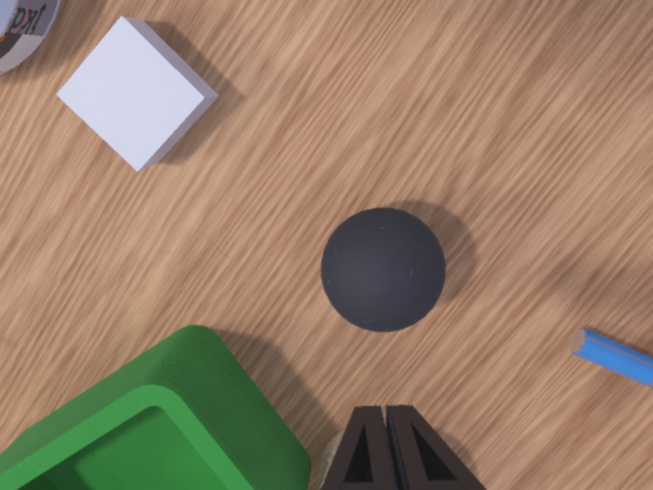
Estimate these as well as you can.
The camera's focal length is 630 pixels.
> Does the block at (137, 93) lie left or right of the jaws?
Left, that's it.
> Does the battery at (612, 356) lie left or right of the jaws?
Right, that's it.
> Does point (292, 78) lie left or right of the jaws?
Left, that's it.
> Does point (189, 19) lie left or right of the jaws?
Left, that's it.
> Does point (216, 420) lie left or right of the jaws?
Left, that's it.
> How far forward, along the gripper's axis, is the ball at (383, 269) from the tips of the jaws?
Around 8.3 cm to go.
